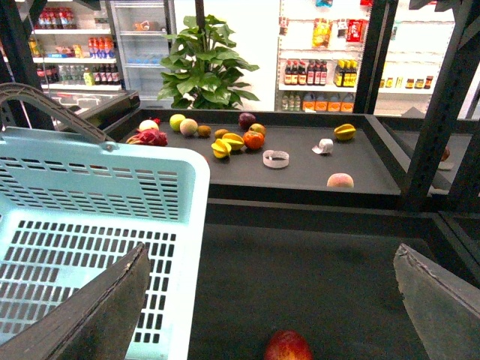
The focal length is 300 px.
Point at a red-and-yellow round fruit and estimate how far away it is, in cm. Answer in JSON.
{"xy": [286, 346], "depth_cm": 46.9}
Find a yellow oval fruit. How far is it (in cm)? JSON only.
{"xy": [233, 139], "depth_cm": 123.9}
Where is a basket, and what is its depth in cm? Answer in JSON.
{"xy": [97, 165], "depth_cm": 38.7}
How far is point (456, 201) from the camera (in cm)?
81.3
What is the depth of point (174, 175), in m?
0.40
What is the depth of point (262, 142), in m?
1.27
